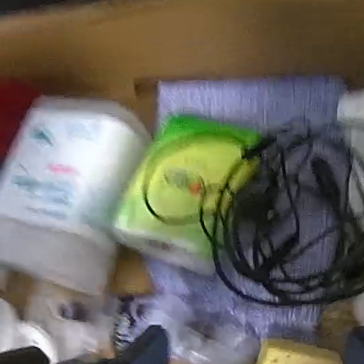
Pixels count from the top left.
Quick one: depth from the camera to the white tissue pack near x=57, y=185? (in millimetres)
223 mm.
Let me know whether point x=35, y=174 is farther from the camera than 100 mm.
Yep.
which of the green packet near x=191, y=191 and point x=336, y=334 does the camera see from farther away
The green packet near x=191, y=191.
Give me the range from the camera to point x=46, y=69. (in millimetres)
276 mm.
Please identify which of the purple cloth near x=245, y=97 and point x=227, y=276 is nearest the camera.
Point x=227, y=276.
